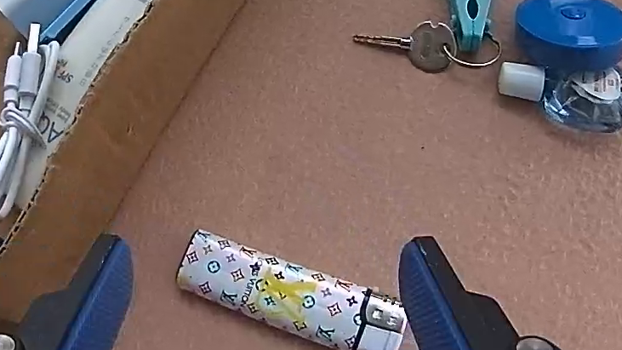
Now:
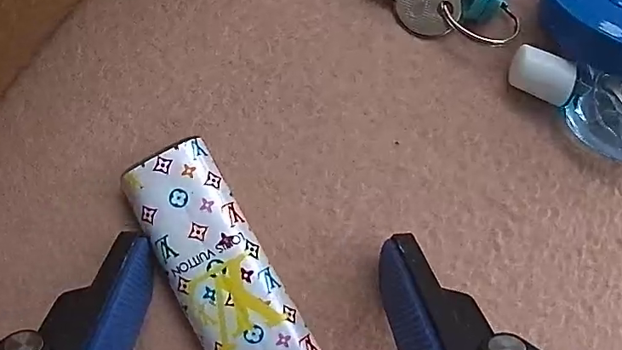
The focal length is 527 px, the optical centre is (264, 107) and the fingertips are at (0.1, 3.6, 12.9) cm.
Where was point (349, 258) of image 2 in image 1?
[400, 228]
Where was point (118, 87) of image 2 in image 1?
[229, 140]
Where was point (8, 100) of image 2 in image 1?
[153, 158]
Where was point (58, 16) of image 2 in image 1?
[179, 97]
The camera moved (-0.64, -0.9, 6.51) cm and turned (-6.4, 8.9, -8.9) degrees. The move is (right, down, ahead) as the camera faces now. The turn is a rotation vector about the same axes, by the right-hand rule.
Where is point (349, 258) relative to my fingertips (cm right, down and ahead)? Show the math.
In image 1: (400, 228)
Lens distortion: small
With the camera's turn undone = (400, 228) rotated by (6.4, -8.9, 8.9) degrees = (299, 178)
Parallax in y = 178 − 258 = -80 px
Pixels from centre = 178 − 107 = 71 px
Depth = (focal length × move down − pixels from centre × move ahead) / parallax = (527 × (-0.9) − 71 × 6.51) / (-80) = (-474.3 − 462.21) / (-80) = -936.51 / (-80) = 11.7 cm
Right of the camera ≈ 2.0 cm
Down from the camera ≈ 3.5 cm
Offset = (right, down, depth) − fingertips = (2.0, 3.5, 11.7) − (0.1, 3.6, 12.9) = (1.9, -0.1, -1.2) cm
Is that point where the fingertips would close? yes
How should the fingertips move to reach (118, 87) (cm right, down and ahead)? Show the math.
In image 1: (229, 140)
Lens distortion: too large to triangulate
Estimated depth ≈ 13.7 cm
Right of the camera = (x − centre x) × depth / focal length = (118 − 264) × 13.7 / 527 = -3.8 cm
Down from the camera = (y − centre y) × depth / focal length = (87 − 107) × 13.7 / 527 = -0.5 cm
Offset = (right, down, depth) − fingertips = (-3.8, -0.5, 13.7) − (0.1, 3.6, 12.9) = (-3.9, -4.1, 0.8) cm
Is that point where the fingertips would close? no
